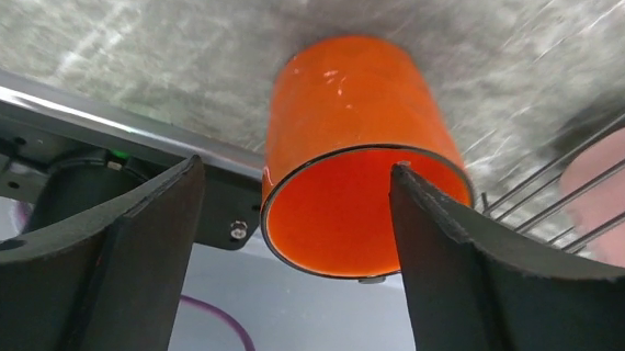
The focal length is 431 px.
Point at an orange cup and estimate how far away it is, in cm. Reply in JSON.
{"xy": [348, 150], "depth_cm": 14.9}
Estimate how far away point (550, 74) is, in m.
0.237
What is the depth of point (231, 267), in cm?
34.1
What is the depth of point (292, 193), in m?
0.195
